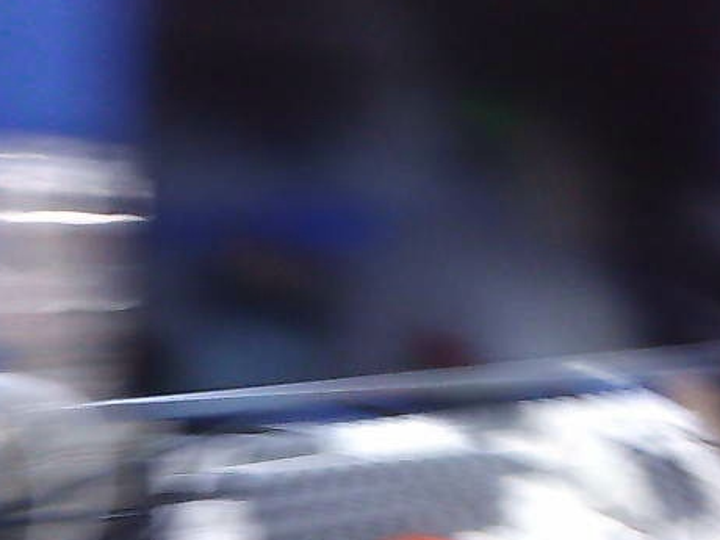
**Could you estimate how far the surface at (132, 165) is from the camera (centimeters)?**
Close to 32.5 cm.

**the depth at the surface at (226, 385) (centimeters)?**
Looks like 38.4 cm.

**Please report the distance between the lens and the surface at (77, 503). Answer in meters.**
Estimated at 0.451 m.

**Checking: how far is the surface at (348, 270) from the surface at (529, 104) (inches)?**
Looks like 4.7 in.

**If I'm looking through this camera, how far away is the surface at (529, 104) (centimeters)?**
Estimated at 34.0 cm.

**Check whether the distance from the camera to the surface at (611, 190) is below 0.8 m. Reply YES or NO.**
YES

